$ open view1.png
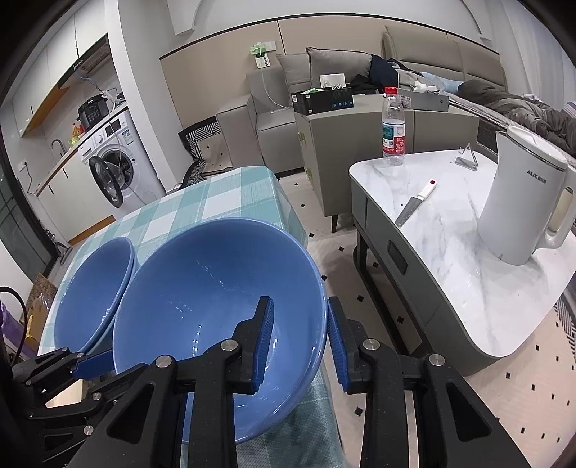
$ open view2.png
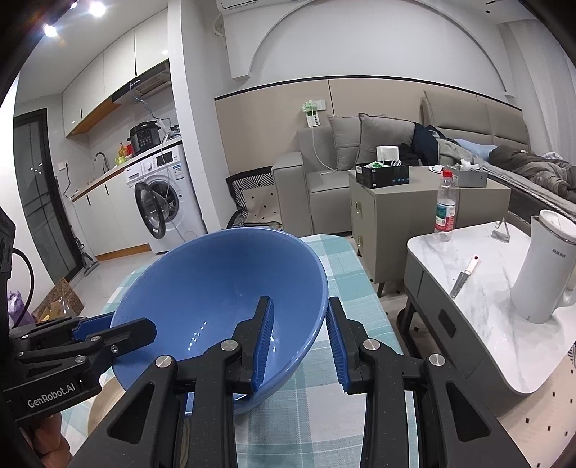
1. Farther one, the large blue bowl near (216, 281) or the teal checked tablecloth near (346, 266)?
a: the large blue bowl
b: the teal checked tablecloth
b
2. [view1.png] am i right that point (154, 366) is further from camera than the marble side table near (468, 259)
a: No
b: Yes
a
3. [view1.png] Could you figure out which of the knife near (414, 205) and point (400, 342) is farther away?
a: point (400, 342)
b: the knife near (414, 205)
a
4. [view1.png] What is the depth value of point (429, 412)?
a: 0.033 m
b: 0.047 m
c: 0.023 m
b
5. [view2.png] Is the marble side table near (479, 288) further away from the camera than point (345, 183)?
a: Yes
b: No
b
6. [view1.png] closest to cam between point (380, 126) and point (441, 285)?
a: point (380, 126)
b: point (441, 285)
b
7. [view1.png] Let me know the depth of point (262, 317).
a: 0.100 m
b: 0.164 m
a
